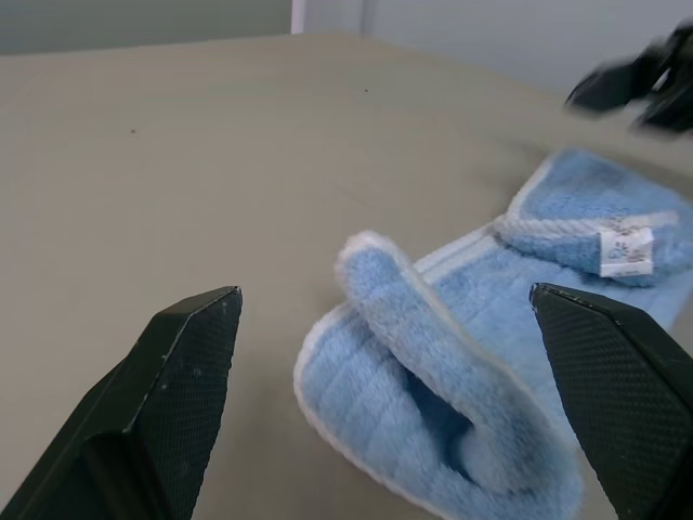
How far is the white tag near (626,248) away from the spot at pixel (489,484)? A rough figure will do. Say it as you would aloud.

sixteen centimetres

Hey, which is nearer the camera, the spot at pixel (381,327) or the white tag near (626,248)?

the spot at pixel (381,327)

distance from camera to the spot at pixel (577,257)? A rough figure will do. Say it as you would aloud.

twenty-three centimetres

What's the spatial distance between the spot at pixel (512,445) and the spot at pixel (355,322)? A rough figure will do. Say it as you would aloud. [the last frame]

six centimetres

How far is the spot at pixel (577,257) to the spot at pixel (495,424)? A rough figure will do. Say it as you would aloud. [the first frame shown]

fifteen centimetres

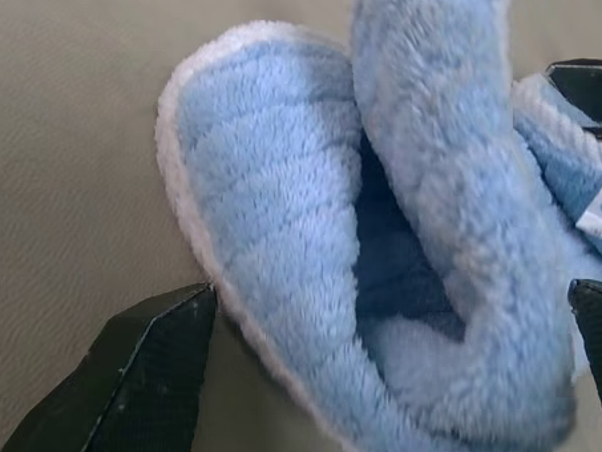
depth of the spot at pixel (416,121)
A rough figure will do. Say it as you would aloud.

nine centimetres

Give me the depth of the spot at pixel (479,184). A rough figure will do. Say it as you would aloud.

eight centimetres

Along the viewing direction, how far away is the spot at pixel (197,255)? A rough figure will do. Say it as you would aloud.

eleven centimetres

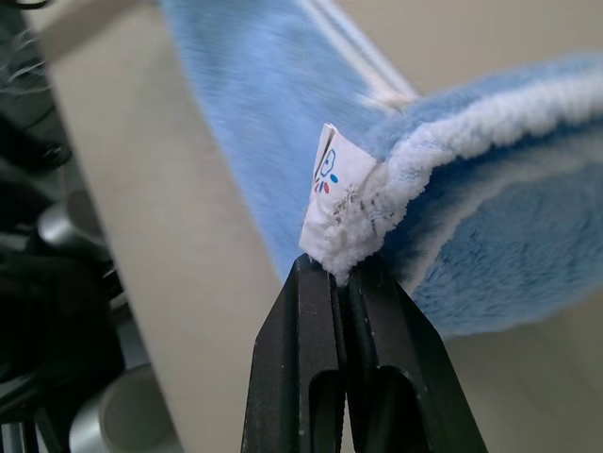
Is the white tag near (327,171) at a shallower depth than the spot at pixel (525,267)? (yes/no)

yes

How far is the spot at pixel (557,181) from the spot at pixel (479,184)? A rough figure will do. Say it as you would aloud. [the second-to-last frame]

thirteen centimetres

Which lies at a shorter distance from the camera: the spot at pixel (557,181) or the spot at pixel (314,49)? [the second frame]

the spot at pixel (314,49)

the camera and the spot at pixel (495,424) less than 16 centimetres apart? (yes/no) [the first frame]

yes

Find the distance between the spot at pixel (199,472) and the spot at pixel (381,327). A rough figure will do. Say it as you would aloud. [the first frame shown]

seven centimetres

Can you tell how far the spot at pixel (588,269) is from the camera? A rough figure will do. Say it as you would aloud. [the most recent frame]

ten centimetres

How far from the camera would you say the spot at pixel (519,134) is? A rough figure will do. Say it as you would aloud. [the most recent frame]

six centimetres

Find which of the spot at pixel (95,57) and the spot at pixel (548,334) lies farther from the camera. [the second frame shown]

the spot at pixel (95,57)

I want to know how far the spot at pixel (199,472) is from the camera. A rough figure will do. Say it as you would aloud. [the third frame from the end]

seven centimetres

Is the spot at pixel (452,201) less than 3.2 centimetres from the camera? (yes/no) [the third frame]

no

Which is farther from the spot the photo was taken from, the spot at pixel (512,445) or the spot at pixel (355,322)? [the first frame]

the spot at pixel (355,322)

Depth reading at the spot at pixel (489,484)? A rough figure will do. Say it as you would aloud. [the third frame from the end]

twelve centimetres

